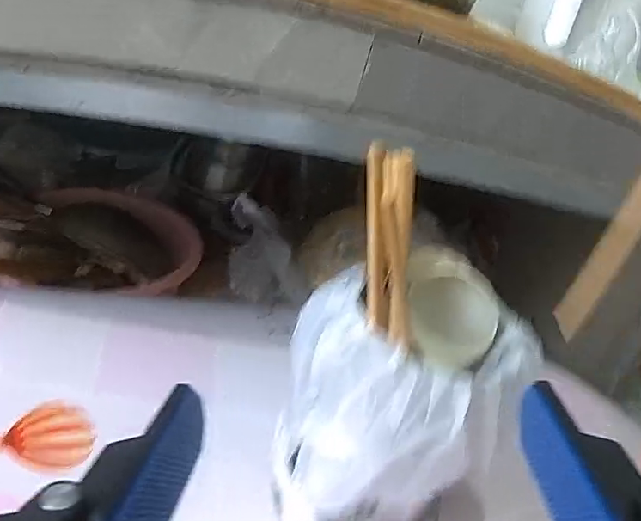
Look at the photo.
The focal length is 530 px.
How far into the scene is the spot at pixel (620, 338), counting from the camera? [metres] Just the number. 0.614
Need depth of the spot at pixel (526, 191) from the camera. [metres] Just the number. 0.468
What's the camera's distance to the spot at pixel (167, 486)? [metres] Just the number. 0.092
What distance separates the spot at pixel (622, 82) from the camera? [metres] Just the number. 0.519
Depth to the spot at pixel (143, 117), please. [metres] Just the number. 0.378
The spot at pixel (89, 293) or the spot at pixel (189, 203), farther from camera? spot at pixel (189, 203)
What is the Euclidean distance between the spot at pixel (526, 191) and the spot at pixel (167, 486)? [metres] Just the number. 0.451
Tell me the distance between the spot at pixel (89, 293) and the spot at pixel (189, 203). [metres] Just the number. 0.349
